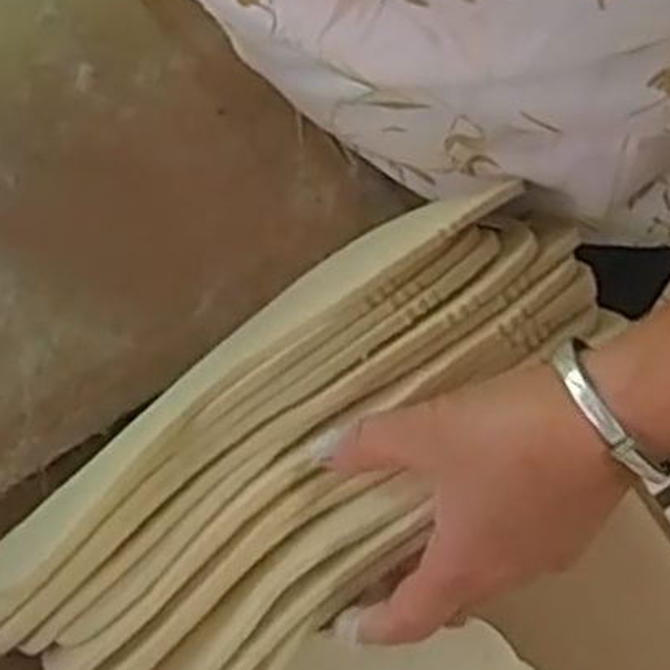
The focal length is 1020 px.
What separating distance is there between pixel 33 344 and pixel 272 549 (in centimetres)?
16.6

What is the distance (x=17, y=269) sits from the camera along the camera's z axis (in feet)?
1.649

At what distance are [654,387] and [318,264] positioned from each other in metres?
0.215

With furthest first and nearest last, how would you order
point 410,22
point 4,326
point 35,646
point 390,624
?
point 4,326 > point 35,646 > point 390,624 > point 410,22

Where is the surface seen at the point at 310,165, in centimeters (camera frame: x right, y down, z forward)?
(-1.2, -8.5, 51.6)

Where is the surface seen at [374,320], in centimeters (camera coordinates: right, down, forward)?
(1.6, -0.6, 40.9)

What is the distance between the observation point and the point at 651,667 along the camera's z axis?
466 mm

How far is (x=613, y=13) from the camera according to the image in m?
0.246

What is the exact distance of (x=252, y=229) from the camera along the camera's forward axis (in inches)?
19.98

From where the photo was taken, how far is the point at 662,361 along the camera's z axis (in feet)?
1.063

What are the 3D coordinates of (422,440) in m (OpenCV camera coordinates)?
(0.032, 0.038, 0.369)

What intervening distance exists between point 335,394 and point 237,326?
100 mm

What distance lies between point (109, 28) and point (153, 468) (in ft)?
0.792

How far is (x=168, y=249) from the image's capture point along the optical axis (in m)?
0.508

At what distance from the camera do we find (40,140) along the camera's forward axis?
518 mm

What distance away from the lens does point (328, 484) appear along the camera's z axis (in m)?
0.414

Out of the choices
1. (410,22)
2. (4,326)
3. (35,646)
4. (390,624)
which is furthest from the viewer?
(4,326)

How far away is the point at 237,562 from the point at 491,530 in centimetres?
12.1

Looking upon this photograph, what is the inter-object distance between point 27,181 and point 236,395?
0.601 feet

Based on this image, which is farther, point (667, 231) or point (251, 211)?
point (251, 211)

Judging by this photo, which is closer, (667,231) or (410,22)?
(410,22)

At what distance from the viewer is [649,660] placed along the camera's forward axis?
46.8 cm

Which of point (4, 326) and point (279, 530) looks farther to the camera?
point (4, 326)
